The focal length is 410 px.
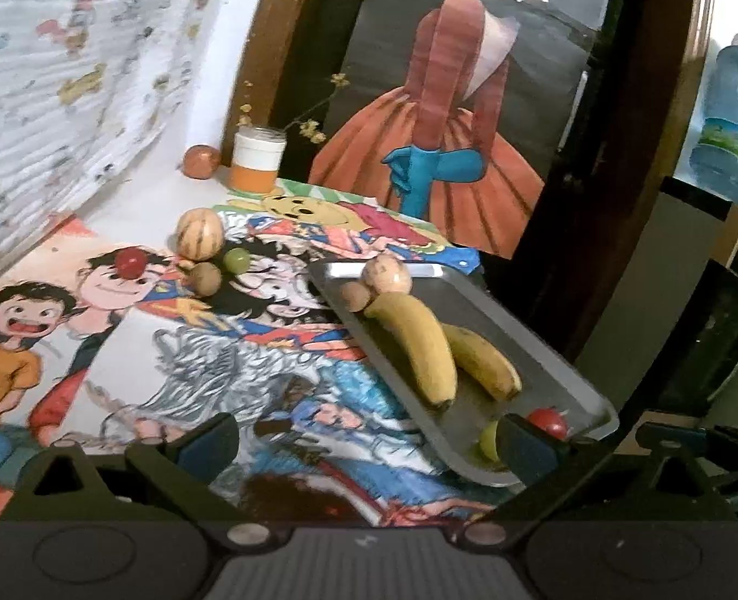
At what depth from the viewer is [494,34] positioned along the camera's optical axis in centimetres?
80.5

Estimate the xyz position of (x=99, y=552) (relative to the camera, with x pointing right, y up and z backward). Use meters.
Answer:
(-0.043, -0.039, -0.044)

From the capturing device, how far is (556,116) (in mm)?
918

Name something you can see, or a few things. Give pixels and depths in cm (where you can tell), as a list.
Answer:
- striped melon (200, 232): 36.1 cm
- red fruit (129, 262): 30.2 cm
- orange-and-white jar (257, 158): 59.9 cm
- printed cloth (37, 77)
- brown fruit (206, 278): 31.6 cm
- apple (201, 161): 61.4 cm

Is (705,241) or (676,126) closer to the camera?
(705,241)

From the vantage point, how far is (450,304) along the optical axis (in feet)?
1.47

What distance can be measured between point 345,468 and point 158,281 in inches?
9.28

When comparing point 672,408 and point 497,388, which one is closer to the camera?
point 497,388

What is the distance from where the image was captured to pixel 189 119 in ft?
2.09

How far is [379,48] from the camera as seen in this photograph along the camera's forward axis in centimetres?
81.1

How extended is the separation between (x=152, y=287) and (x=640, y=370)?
89.2 centimetres

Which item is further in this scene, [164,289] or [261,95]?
[261,95]

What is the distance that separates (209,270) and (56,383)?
6.43 inches

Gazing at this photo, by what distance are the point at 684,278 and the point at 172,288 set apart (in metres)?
0.88

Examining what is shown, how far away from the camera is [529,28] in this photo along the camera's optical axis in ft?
2.62

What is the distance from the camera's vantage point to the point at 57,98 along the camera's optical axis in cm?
21.8

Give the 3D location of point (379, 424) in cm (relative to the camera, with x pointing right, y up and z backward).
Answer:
(0.7, -8.0, -25.0)

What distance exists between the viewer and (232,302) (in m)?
0.33
